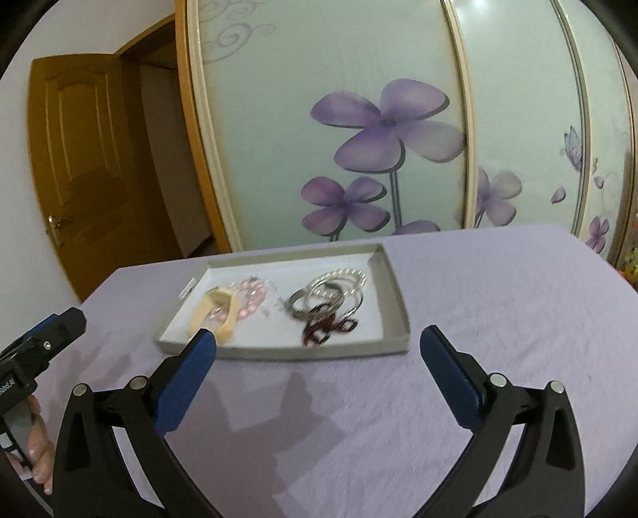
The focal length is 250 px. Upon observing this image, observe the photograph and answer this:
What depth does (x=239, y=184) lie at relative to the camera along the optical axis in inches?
28.95

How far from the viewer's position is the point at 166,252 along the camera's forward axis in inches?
66.08

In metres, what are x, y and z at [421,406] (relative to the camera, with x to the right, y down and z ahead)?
(0.086, 0.123, 0.164)

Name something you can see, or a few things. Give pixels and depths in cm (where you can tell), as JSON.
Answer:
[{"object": "tablecloth", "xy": [499, 299], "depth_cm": 24.7}, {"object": "yellow bangle", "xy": [215, 311]}, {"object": "dark red bead string", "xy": [327, 327]}, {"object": "pink bead bracelet", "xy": [255, 295]}, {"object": "shallow grey box tray", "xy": [395, 295], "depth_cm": 27.6}, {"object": "pearl bracelet", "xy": [351, 275]}]

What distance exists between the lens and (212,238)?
263.4 cm

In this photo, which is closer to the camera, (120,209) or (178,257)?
(120,209)

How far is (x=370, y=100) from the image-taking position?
588mm

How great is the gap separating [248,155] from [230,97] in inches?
8.01

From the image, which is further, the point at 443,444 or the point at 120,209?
the point at 120,209

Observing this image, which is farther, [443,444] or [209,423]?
[209,423]

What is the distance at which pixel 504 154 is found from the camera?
63.5 cm

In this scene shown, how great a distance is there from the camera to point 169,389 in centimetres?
6.4

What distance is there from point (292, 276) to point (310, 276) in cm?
2.8

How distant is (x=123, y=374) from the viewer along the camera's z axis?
21.6 centimetres

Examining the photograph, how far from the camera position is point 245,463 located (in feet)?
0.449

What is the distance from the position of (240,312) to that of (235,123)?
60.5 centimetres

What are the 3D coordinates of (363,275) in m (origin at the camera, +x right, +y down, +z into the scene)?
(0.061, 0.024, 0.331)

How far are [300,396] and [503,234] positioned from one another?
0.454 m
